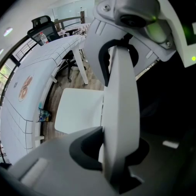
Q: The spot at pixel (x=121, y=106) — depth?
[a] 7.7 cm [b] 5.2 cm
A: b
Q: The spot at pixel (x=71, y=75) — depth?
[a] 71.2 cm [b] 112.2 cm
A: b
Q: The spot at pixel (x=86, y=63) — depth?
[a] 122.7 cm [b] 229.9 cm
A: a
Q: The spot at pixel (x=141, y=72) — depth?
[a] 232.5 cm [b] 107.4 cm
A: b
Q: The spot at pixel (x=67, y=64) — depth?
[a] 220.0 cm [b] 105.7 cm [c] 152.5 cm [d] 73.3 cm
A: b
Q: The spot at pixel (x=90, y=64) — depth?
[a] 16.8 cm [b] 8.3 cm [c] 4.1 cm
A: b
